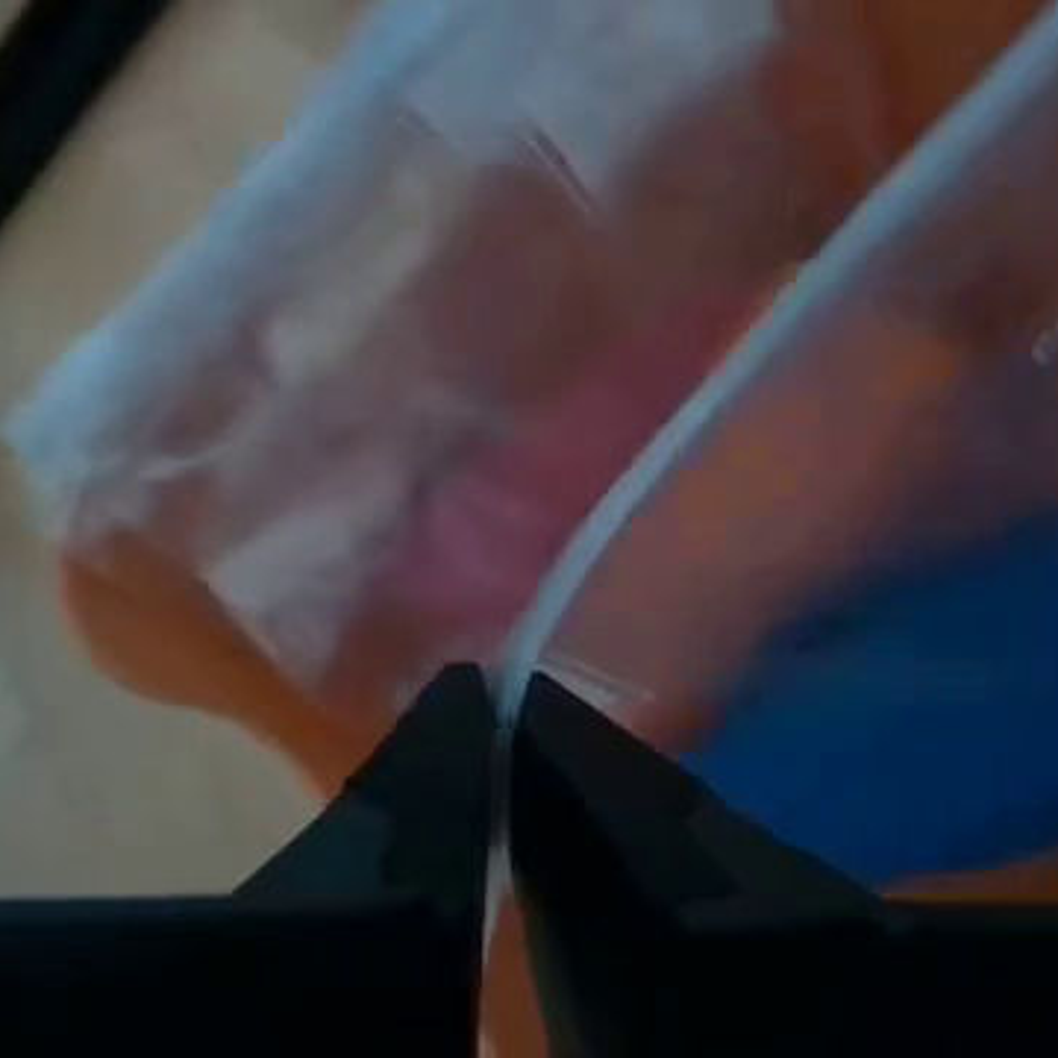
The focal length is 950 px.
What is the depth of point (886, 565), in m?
0.170
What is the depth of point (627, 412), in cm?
17.9
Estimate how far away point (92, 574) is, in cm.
18.2
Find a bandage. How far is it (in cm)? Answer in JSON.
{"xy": [1012, 692], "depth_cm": 16.2}
